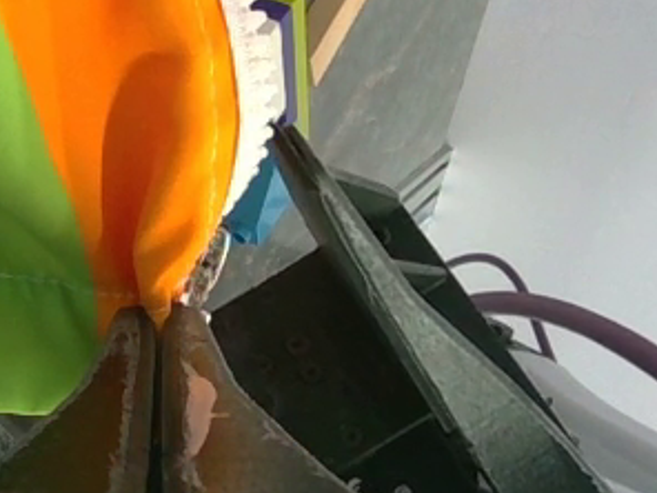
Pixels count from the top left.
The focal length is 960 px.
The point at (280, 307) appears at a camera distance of 245 millimeters.
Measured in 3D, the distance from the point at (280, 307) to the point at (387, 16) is 374 millimeters.
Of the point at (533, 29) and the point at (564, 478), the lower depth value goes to the point at (564, 478).
